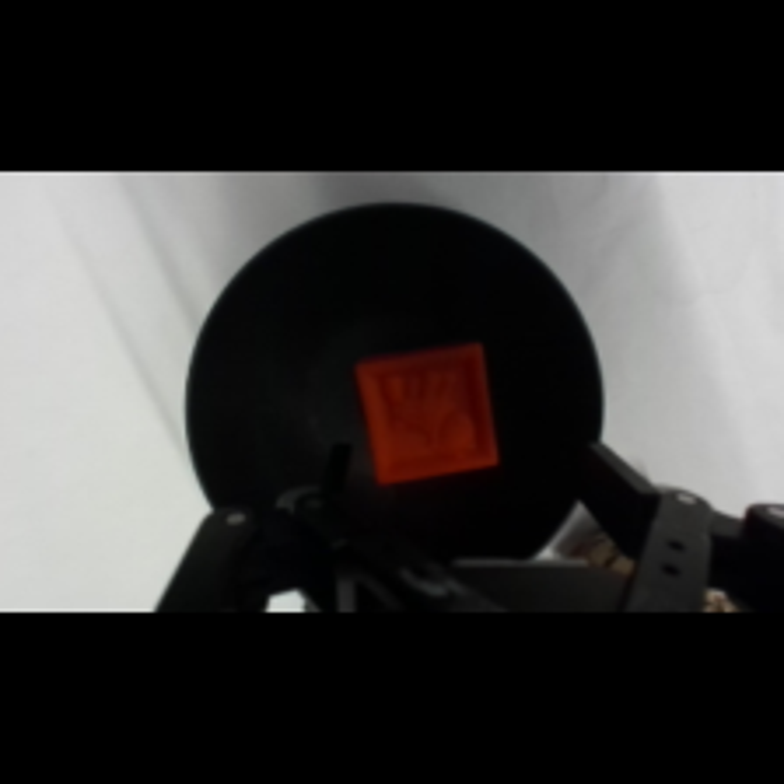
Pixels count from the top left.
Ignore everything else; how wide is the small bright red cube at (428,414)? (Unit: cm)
About 5.7 cm, judging by the image.
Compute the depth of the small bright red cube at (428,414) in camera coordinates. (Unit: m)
0.191 m.
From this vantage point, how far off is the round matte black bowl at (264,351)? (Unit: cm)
21.1 cm.
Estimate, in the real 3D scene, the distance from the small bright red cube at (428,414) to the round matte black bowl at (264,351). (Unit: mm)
Best guess: 88 mm.
